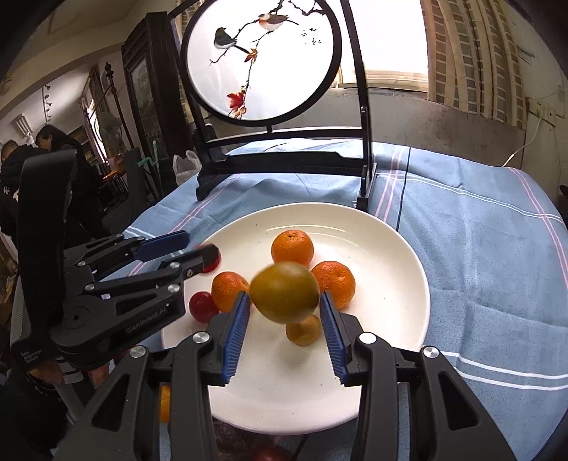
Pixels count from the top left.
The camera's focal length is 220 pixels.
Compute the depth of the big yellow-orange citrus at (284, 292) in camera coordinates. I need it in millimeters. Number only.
106
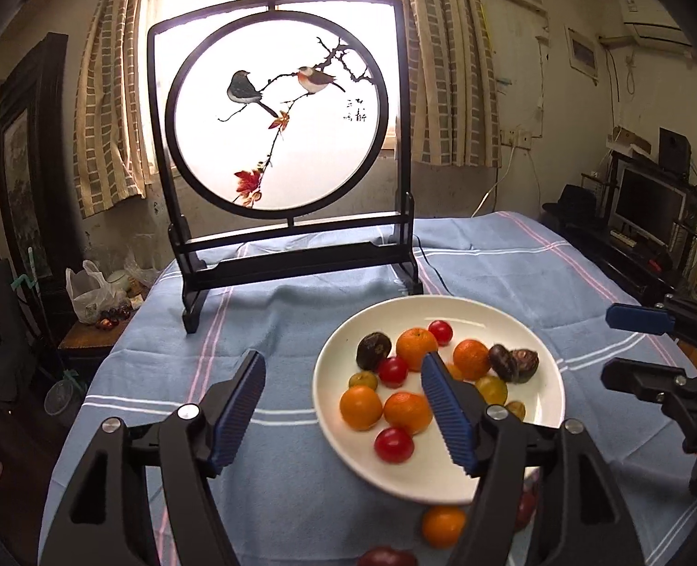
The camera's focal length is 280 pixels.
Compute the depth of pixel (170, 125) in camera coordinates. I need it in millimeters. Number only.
265
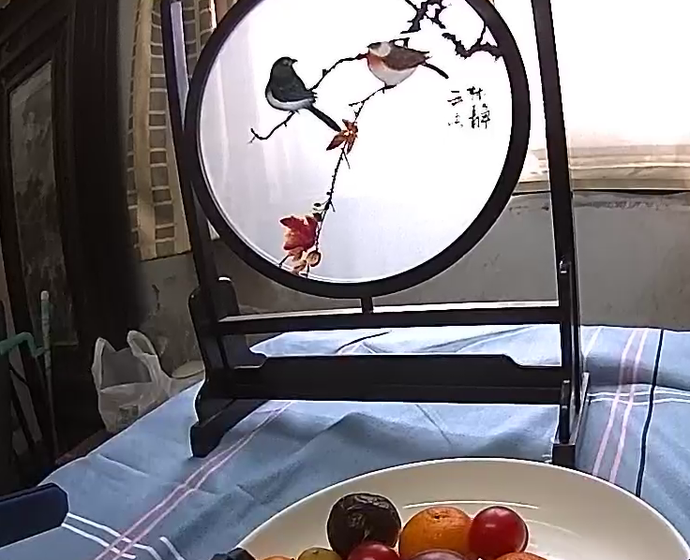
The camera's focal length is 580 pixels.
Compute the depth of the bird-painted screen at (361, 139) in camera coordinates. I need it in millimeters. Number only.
461
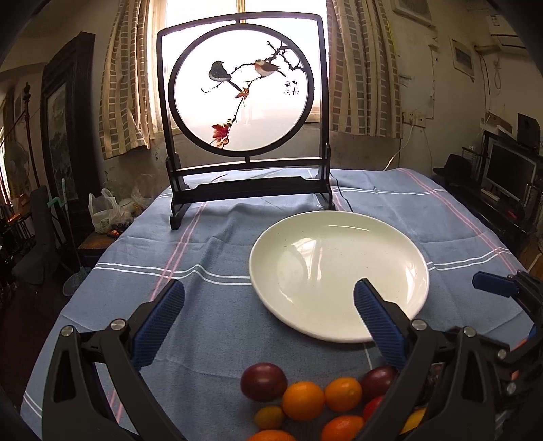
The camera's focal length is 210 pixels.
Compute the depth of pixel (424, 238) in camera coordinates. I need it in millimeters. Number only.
333
